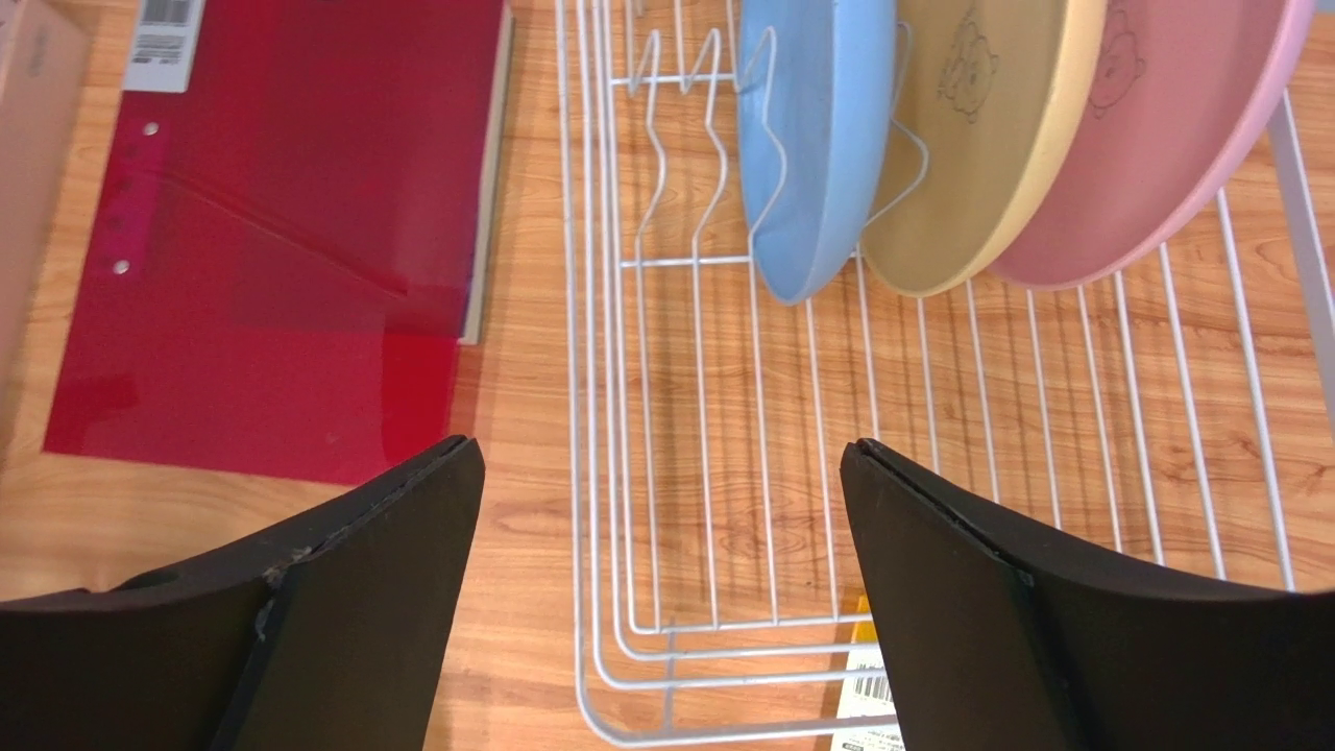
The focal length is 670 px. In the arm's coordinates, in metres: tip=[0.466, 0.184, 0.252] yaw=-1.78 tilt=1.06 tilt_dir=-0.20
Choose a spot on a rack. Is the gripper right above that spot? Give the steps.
Rack: at (1110, 400)
Spot straight below the gripper: (674, 477)
Gap right in the picture ≈ 0.245 m
Gap up in the picture ≈ 0.041 m
Picture right, in the arm's axes = (cos(yaw), sin(yaw)) = (cos(-1.78), sin(-1.78)) = (-0.208, -0.978)
Picture up, in the arm's axes = (-sin(yaw), cos(yaw)) = (0.978, -0.208)
Move = gap right × picture right + gap up × picture up = 0.245 × (-0.208, -0.978) + 0.041 × (0.978, -0.208) = (-0.011, -0.248) m
Target = tip + move = (0.466, 0.184) + (-0.011, -0.248) = (0.455, -0.064) m
Distance to move = √((-0.011)² + (-0.248)²) = 0.248 m
Lined up (within 0.02 m)? 0.248 ≥ 0.02, so no
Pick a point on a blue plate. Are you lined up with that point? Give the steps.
Blue plate: at (831, 95)
Spot straight below the gripper: (674, 477)
Gap right in the picture ≈ 0.054 m
Gap up in the picture ≈ 0.113 m
Picture right, in the arm's axes = (cos(yaw), sin(yaw)) = (cos(-1.78), sin(-1.78)) = (-0.208, -0.978)
Picture up, in the arm's axes = (-sin(yaw), cos(yaw)) = (0.978, -0.208)
Move = gap right × picture right + gap up × picture up = 0.054 × (-0.208, -0.978) + 0.113 × (0.978, -0.208) = (0.099, -0.076) m
Target = tip + move = (0.466, 0.184) + (0.099, -0.076) = (0.565, 0.108) m
Distance to move = √(0.099² + (-0.076)²) = 0.125 m
Lined up (within 0.02 m)? 0.125 ≥ 0.02, so no
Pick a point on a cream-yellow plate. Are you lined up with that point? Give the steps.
Cream-yellow plate: at (1003, 55)
Spot straight below the gripper: (674, 477)
Gap right in the picture ≈ 0.134 m
Gap up in the picture ≈ 0.158 m
Picture right, in the arm's axes = (cos(yaw), sin(yaw)) = (cos(-1.78), sin(-1.78)) = (-0.208, -0.978)
Picture up, in the arm's axes = (-sin(yaw), cos(yaw)) = (0.978, -0.208)
Move = gap right × picture right + gap up × picture up = 0.134 × (-0.208, -0.978) + 0.158 × (0.978, -0.208) = (0.127, -0.164) m
Target = tip + move = (0.466, 0.184) + (0.127, -0.164) = (0.593, 0.020) m
Distance to move = √(0.127² + (-0.164)²) = 0.207 m
Lined up (within 0.02 m)? 0.207 ≥ 0.02, so no
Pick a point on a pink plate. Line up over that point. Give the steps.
Pink plate: at (1197, 55)
Spot straight below the gripper: (674, 477)
Gap right in the picture ≈ 0.198 m
Gap up in the picture ≈ 0.148 m
Picture right, in the arm's axes = (cos(yaw), sin(yaw)) = (cos(-1.78), sin(-1.78)) = (-0.208, -0.978)
Picture up, in the arm's axes = (-sin(yaw), cos(yaw)) = (0.978, -0.208)
Move = gap right × picture right + gap up × picture up = 0.198 × (-0.208, -0.978) + 0.148 × (0.978, -0.208) = (0.104, -0.224) m
Target = tip + move = (0.466, 0.184) + (0.104, -0.224) = (0.570, -0.040) m
Distance to move = √(0.104² + (-0.224)²) = 0.247 m
Already lined up (within 0.02 m)? 0.247 ≥ 0.02, so no
